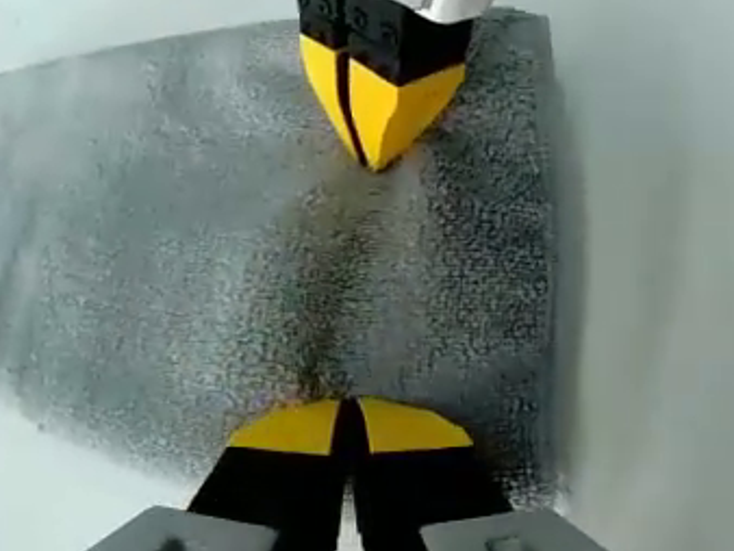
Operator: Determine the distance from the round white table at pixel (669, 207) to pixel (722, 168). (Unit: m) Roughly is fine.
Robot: I'd say 0.03 meters.
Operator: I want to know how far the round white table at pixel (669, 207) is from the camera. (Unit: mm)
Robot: Depth: 138 millimeters.
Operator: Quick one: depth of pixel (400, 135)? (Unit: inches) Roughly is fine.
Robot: 5 inches, roughly.
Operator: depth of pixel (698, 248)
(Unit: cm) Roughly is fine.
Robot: Its depth is about 13 centimeters.
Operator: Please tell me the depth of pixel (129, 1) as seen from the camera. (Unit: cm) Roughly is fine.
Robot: About 24 centimeters.
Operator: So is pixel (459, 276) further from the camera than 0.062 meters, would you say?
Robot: Yes
